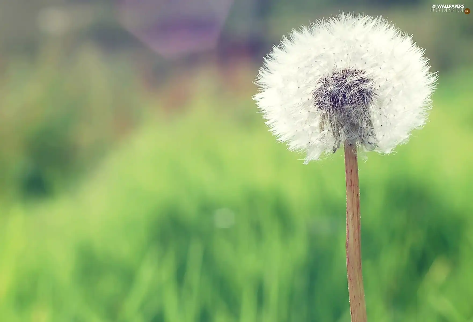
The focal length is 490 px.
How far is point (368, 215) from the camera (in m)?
0.16
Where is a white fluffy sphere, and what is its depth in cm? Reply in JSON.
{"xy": [345, 86], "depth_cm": 11.8}
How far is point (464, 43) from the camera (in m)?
0.17
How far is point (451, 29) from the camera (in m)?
0.17
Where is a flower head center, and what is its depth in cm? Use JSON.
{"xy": [346, 106], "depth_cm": 11.8}
